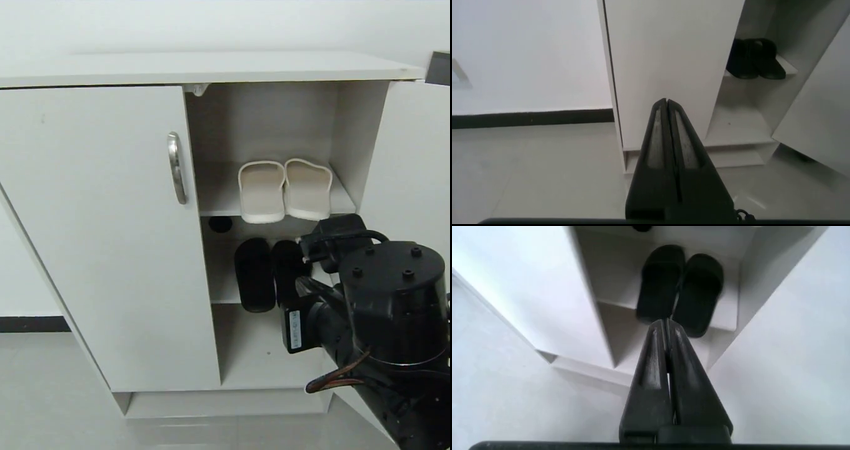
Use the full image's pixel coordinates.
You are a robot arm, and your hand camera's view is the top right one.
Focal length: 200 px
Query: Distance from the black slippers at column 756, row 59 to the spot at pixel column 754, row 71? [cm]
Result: 6.0
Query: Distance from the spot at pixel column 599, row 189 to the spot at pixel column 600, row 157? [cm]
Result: 13.8
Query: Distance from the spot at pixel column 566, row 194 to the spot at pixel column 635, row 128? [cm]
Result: 37.3
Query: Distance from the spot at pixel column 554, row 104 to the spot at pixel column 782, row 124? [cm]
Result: 88.5
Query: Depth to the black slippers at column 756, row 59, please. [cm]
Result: 61.5
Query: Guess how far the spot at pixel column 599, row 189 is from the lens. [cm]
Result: 73.8
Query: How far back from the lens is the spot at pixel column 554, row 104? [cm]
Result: 88.5
